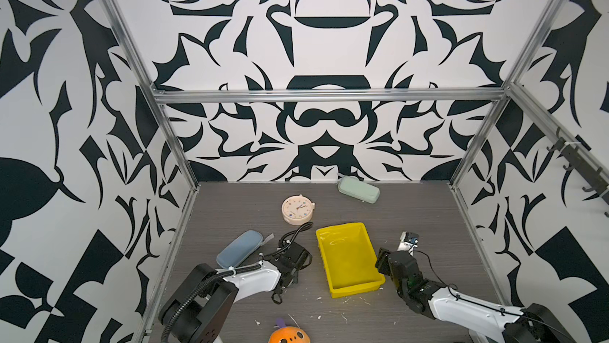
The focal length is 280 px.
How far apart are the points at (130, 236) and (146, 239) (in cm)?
7.3
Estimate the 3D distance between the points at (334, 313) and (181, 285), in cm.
52.3
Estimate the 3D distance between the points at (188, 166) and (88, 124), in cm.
49.7
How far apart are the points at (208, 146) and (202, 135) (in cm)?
5.2
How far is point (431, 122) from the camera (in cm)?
105.4
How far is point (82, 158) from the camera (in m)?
0.681
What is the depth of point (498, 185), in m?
1.006
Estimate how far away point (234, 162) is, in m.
1.198
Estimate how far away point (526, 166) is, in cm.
86.8
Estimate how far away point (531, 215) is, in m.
0.845
